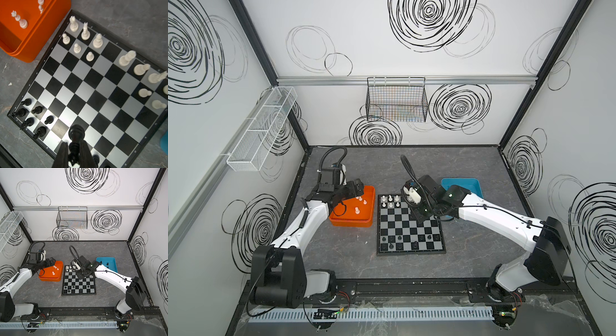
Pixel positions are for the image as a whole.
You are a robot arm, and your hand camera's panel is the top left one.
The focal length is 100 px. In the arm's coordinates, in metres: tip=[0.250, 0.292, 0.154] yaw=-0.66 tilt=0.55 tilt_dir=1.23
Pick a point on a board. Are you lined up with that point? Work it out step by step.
Board: pixel (88, 92)
Where the gripper would land: (71, 146)
Error right in the image ≈ 0.012 m
Error up in the image ≈ 0.048 m
Image right, in the arm's axes = (cos(yaw), sin(yaw)) = (cos(-0.66), sin(-0.66)) = (0.790, -0.613)
Image up, in the arm's axes = (-sin(yaw), cos(yaw)) = (0.613, 0.790)
Move = error right × image right + error up × image up = 0.012 × (0.790, -0.613) + 0.048 × (0.613, 0.790) = (0.039, 0.031) m
Goal = tip + move = (0.250, 0.292) + (0.039, 0.031) = (0.289, 0.323) m
Distance to move = √(0.039² + 0.031²) = 0.050 m
Lined up (within 0.02 m)? 0.050 ≥ 0.02, so no
